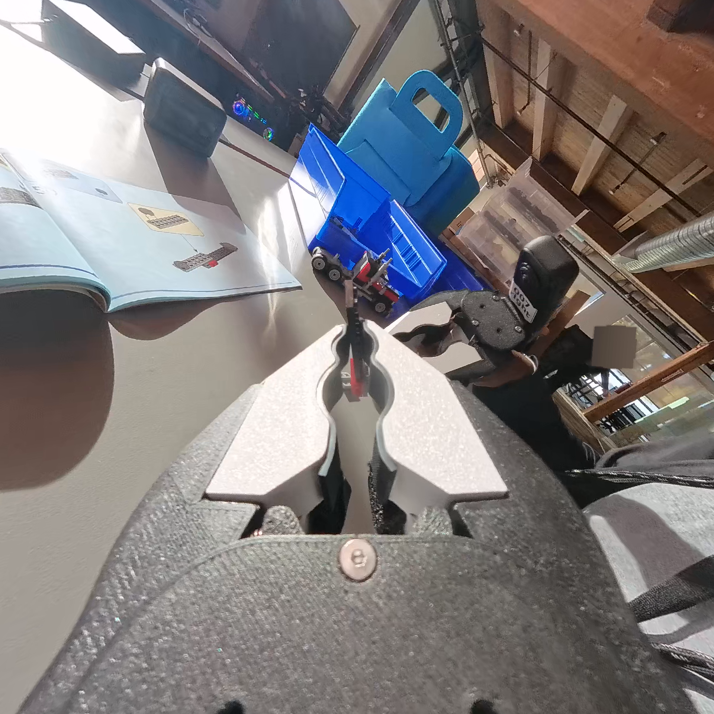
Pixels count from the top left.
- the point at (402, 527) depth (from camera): 0.192 m.
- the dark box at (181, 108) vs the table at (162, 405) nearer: The table.
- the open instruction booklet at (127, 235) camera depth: 0.206 m.
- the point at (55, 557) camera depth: 0.098 m.
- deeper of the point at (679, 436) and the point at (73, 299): The point at (679, 436).
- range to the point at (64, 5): 0.340 m.
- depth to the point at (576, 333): 2.295 m.
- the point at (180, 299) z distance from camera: 0.199 m.
